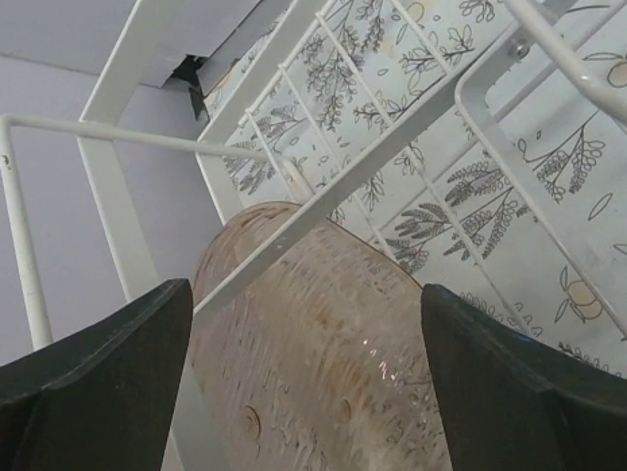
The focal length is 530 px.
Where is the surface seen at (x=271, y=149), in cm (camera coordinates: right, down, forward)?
(-2.2, -4.6, 28.5)

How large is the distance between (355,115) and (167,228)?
144mm

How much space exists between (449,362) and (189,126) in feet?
0.982

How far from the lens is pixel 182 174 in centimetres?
35.1

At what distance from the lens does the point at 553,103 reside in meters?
0.185

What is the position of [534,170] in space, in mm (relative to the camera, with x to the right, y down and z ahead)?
(80, -23, 190)

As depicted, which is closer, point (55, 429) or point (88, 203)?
point (55, 429)

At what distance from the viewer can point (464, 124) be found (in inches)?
8.23

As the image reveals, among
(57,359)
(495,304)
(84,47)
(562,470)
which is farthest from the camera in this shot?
(84,47)

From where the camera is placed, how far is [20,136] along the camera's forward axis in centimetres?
28.3

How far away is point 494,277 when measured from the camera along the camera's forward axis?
201 mm

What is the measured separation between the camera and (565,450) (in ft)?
0.220

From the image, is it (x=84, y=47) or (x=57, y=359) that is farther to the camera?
(x=84, y=47)

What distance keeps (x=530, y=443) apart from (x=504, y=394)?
1.1 cm

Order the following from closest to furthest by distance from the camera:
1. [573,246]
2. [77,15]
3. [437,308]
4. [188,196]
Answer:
[437,308], [573,246], [77,15], [188,196]

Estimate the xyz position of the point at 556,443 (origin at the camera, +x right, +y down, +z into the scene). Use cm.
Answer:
(3.2, 2.7, 7.0)

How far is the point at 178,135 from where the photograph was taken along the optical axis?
36.4cm

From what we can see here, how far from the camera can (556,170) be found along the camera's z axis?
0.185 meters

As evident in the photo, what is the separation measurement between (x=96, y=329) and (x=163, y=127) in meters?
0.276

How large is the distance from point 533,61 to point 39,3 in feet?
0.801

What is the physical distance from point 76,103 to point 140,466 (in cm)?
26.7

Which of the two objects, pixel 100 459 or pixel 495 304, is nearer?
pixel 100 459

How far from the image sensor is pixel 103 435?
0.290ft
